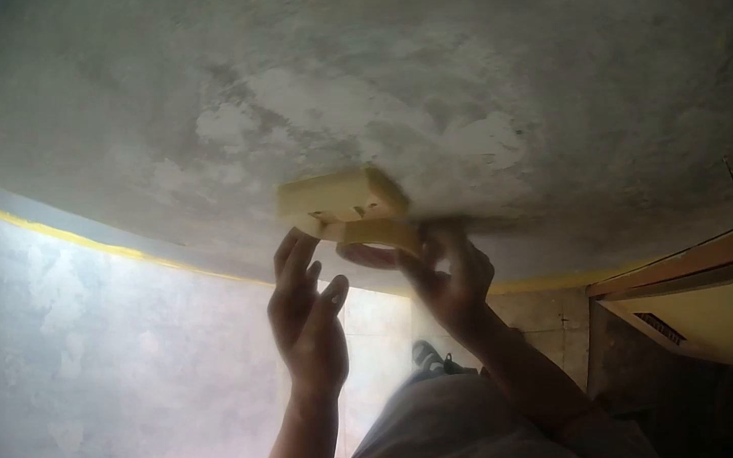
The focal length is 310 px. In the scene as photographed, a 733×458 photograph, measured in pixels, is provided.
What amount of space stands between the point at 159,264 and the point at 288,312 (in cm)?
110.8

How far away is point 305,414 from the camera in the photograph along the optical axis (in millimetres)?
266

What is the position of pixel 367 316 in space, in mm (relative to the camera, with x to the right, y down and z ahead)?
(1, 479, 1664)

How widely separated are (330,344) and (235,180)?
0.511 feet

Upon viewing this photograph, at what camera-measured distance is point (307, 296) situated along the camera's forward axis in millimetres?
284

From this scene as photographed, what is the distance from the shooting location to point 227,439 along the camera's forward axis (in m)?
1.221

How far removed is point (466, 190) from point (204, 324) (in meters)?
1.396

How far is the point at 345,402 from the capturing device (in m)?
1.535

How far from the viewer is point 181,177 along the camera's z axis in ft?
0.654

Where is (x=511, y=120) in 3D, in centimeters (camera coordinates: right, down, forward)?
(7.0, -5.5, 13.6)

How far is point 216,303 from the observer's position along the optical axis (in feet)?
4.357

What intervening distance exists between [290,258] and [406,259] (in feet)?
0.367

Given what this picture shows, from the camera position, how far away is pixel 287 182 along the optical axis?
214 mm

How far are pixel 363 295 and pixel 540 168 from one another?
156.7 centimetres

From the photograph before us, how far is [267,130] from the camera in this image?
15.0cm

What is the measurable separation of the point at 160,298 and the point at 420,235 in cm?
118.6

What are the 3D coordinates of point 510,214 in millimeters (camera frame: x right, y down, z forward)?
(134, -15, 268)

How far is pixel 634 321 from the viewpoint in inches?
37.26
